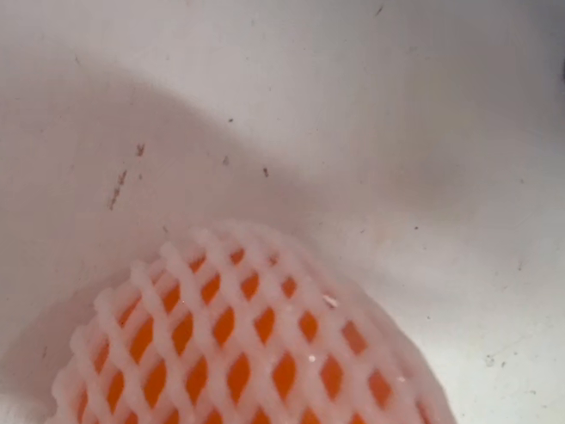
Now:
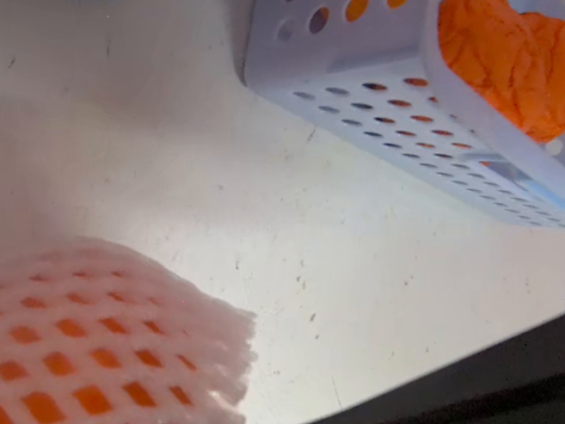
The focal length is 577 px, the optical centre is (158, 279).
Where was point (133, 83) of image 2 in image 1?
[471, 56]
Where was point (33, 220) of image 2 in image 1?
[364, 168]
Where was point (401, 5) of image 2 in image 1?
out of view
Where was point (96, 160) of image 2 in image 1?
[426, 124]
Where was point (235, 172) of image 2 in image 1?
[538, 169]
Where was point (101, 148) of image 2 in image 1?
[433, 113]
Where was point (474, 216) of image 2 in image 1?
out of view
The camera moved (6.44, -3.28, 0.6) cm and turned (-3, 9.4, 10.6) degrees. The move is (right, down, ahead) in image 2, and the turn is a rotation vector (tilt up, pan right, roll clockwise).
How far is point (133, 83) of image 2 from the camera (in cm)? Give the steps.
In image 1: (471, 56)
Lens distortion: small, but non-square pixels can throw off triangulation
Depth ≈ 19.3 cm
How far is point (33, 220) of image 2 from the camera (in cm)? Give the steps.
In image 1: (364, 168)
Lens distortion: small, but non-square pixels can throw off triangulation
Depth ≈ 17.6 cm
